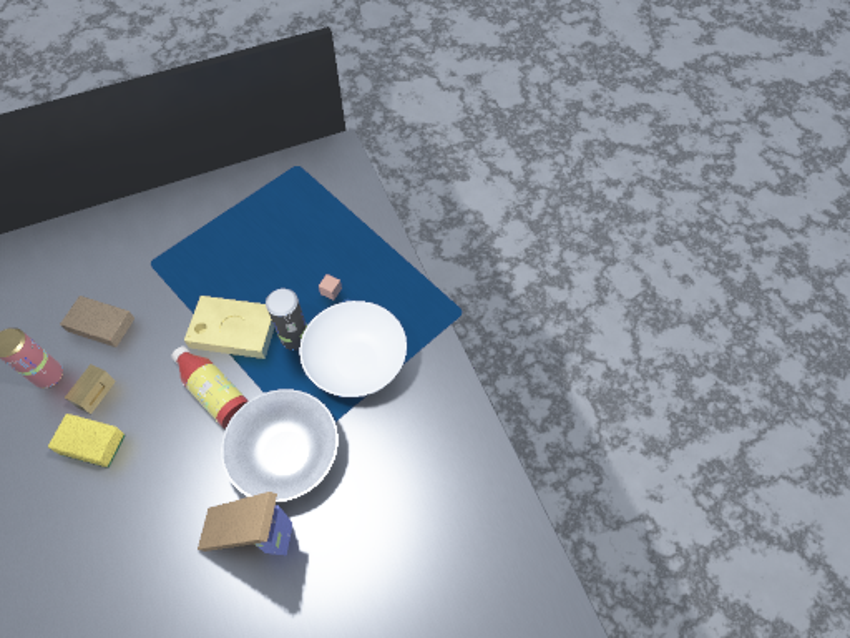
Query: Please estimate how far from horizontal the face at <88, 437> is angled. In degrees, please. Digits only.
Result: 0
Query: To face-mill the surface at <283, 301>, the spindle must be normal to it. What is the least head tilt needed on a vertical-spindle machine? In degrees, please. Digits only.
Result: 1
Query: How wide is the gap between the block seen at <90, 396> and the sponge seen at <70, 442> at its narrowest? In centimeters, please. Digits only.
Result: 1.7
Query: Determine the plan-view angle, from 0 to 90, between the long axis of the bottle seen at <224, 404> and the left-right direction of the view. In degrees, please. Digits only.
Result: 44
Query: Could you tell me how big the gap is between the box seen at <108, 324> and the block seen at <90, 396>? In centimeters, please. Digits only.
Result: 5.4
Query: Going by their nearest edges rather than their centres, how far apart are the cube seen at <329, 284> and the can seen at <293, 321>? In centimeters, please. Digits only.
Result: 7.5
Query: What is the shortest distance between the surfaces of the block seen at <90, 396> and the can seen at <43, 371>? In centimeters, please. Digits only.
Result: 5.7
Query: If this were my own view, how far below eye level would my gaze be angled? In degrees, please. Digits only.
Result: 61
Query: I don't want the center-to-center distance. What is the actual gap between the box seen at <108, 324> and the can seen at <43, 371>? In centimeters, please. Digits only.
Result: 6.0
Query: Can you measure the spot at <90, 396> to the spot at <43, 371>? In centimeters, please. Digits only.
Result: 8.8
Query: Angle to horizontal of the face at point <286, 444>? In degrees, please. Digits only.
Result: 0
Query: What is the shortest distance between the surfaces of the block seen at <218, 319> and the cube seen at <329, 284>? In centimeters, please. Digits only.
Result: 8.7
